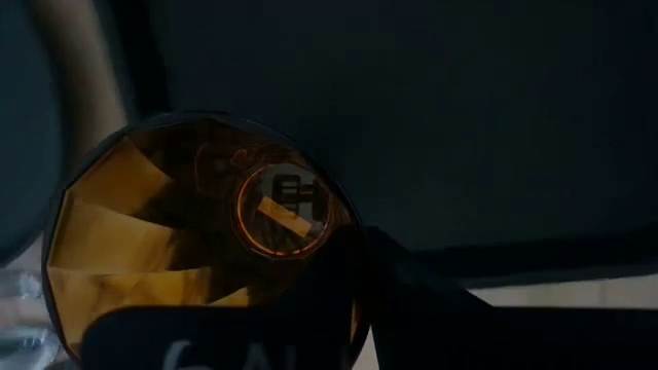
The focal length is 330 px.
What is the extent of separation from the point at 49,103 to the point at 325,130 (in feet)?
0.60

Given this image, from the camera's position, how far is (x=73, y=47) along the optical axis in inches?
8.17

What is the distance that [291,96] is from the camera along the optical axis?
206 mm

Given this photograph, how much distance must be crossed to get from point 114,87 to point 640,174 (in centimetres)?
33.7

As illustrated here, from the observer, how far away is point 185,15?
19.9 cm

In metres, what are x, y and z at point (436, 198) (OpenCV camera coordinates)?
(0.068, 0.007, 0.217)

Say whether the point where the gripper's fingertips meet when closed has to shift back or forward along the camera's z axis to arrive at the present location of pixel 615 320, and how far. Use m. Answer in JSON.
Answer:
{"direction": "back", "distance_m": 0.071}

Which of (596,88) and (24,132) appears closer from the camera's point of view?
(596,88)

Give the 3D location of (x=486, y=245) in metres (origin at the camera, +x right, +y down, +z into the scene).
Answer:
(0.104, 0.038, 0.221)

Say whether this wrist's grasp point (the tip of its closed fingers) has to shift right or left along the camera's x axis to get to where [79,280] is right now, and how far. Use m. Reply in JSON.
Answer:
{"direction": "left", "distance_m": 0.084}

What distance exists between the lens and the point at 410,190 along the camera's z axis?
21.6 cm

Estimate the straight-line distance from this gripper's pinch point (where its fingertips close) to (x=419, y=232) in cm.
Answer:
12.4

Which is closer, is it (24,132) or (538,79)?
(538,79)

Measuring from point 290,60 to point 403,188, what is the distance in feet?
0.35

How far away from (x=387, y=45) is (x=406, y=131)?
5.2 cm

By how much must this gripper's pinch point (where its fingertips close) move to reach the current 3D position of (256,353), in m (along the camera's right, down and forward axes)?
(-0.018, -0.002, -0.075)

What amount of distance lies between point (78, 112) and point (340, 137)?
17.4 centimetres

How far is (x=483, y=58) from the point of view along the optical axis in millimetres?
195

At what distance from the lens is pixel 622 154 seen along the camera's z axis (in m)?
0.20

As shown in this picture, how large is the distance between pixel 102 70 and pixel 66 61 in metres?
0.02

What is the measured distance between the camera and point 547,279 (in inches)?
8.91

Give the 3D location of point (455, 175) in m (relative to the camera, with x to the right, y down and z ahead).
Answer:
(0.079, -0.008, 0.212)

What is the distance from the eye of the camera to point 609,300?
8.99 inches

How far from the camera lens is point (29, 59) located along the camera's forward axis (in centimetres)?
21.1
